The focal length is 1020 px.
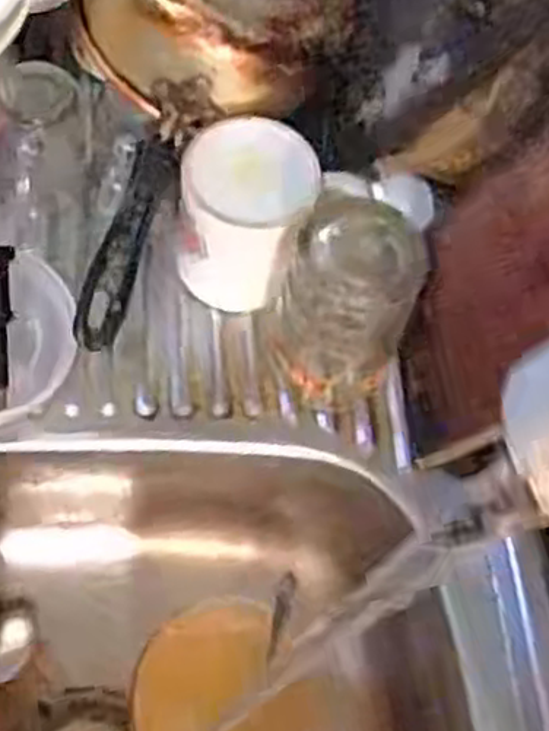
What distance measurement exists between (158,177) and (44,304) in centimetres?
10.6

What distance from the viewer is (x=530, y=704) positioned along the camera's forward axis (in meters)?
0.599

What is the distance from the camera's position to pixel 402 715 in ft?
2.375

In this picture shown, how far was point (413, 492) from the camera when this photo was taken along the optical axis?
2.093 ft

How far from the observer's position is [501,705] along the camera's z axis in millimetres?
603

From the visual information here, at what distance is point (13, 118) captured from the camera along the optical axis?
1.978 feet

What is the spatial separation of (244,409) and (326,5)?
0.818 feet

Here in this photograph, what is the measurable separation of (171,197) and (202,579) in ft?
0.868

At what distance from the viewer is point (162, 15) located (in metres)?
0.563

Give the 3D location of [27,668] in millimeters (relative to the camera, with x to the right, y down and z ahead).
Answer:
(-165, 199, 683)

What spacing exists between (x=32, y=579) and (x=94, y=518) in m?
0.057

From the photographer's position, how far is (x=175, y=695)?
616mm

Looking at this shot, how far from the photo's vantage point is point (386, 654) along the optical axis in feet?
2.417

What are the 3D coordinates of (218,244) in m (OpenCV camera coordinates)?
(-0.034, -0.073, 0.609)

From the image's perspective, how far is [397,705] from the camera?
727 mm

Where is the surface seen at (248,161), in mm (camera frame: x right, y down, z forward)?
(-15, -120, 591)

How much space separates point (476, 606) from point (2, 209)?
14.93 inches
